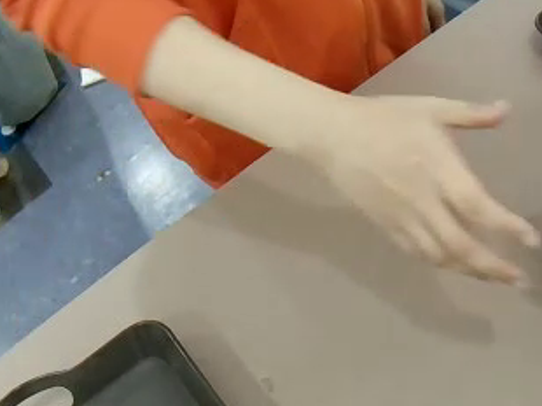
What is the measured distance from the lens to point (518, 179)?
53.7 cm

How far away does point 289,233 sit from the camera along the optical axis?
558 mm

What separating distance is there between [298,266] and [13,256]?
1489 mm

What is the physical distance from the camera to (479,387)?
444 millimetres

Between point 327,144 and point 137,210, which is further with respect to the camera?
point 137,210

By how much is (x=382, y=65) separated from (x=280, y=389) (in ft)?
1.28

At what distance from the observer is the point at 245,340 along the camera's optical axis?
0.51m

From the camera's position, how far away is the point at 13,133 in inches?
81.45

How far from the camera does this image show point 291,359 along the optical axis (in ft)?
1.61

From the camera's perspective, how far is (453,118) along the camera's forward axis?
1.399ft

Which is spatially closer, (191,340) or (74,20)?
(74,20)

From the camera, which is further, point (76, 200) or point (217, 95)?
point (76, 200)

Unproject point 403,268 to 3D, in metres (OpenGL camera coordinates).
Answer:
(0.109, -0.053, -0.514)

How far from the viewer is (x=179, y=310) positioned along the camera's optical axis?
0.54 metres

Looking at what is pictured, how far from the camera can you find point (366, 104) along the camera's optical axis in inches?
16.87

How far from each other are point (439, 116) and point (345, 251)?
160 mm

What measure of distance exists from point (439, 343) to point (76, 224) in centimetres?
149.6

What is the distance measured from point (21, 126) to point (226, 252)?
1.78 meters

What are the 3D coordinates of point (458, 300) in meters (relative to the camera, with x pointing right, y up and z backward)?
(0.150, -0.076, -0.487)

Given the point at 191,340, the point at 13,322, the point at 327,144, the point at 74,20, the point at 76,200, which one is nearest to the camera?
the point at 327,144

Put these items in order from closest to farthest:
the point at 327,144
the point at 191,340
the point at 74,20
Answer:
the point at 327,144, the point at 74,20, the point at 191,340

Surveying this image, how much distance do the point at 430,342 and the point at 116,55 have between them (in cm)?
32.7

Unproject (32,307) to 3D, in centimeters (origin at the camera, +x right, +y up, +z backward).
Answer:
(-66.9, -28.2, -167.4)
